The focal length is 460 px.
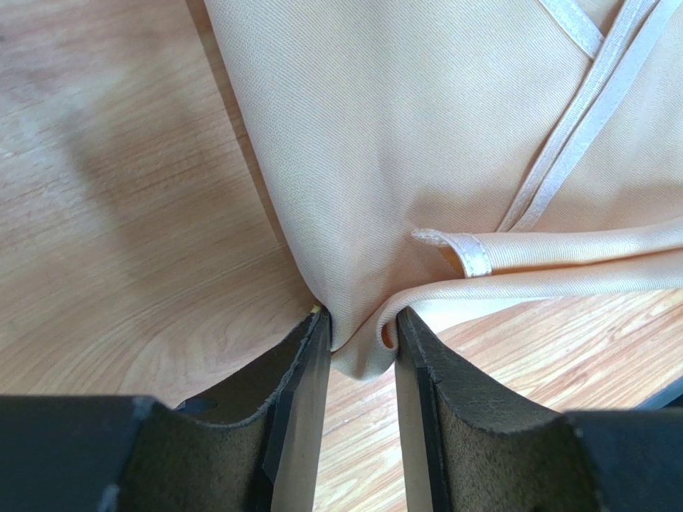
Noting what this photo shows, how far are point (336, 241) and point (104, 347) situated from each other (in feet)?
0.234

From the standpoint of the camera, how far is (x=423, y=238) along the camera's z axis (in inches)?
5.84

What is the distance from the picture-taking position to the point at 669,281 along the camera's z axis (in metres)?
0.175

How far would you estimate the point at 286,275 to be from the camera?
14.2 centimetres

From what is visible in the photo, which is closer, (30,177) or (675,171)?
(30,177)

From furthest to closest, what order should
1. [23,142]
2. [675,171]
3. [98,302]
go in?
[675,171], [98,302], [23,142]

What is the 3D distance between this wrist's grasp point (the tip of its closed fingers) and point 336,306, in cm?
0.9

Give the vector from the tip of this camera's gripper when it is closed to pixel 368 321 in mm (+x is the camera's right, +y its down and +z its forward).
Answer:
(3, 1, 5)

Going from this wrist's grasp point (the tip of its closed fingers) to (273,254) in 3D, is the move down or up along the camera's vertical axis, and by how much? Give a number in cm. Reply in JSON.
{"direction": "up", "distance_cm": 2.1}

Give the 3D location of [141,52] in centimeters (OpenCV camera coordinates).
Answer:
(-4.4, -4.5, 10.5)

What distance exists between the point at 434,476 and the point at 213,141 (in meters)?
0.093

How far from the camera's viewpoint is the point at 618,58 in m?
0.149

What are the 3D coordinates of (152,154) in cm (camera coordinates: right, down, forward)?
(-4.6, -2.5, 11.4)

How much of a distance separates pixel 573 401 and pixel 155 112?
237 mm

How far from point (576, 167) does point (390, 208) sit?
7.4 centimetres

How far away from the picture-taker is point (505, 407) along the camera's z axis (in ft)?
0.229

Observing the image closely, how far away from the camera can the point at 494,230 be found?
6.34 inches

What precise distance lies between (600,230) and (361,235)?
0.101 meters

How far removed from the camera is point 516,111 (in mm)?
144

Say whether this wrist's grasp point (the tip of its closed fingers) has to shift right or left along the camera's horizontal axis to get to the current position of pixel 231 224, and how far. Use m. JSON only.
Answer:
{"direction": "left", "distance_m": 0.037}

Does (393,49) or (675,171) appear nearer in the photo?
(393,49)

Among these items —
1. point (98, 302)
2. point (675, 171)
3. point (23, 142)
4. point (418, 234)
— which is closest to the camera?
point (23, 142)

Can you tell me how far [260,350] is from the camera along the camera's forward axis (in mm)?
151

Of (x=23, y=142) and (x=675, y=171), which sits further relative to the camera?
(x=675, y=171)

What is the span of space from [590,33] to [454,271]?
87mm

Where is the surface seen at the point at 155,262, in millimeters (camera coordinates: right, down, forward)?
(-50, 2, 126)

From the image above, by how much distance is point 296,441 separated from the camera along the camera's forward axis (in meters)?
0.074
